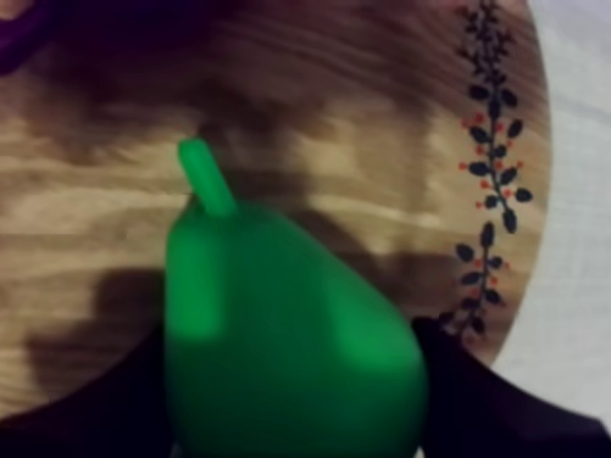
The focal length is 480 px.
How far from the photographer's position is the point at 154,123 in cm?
12.3

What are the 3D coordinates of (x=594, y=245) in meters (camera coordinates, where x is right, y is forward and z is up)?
(0.117, 0.167, -0.007)

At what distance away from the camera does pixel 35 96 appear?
11.4cm

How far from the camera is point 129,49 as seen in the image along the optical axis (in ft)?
0.385

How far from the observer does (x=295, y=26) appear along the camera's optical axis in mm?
125

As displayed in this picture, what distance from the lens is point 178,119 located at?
0.124m

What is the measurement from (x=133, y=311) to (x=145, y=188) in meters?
0.036

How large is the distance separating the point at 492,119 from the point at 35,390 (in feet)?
0.549

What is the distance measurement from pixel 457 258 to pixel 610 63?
0.347 ft

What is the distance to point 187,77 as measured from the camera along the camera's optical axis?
122 mm

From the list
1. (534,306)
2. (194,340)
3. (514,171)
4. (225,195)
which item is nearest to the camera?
(194,340)

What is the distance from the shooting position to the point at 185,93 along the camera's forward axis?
0.123 metres

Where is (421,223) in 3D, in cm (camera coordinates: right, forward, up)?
(3.5, 14.0, 0.2)

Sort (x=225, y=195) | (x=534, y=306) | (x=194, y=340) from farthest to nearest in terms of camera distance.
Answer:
(x=534, y=306) → (x=225, y=195) → (x=194, y=340)

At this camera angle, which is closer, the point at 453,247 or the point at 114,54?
the point at 114,54

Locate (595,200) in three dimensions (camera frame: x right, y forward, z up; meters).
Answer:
(0.115, 0.162, 0.012)

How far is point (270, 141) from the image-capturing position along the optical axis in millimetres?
130

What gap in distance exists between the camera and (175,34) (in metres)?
0.119

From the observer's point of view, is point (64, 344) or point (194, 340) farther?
point (64, 344)

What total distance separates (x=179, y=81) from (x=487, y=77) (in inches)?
3.56

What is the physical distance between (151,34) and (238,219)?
0.193 feet
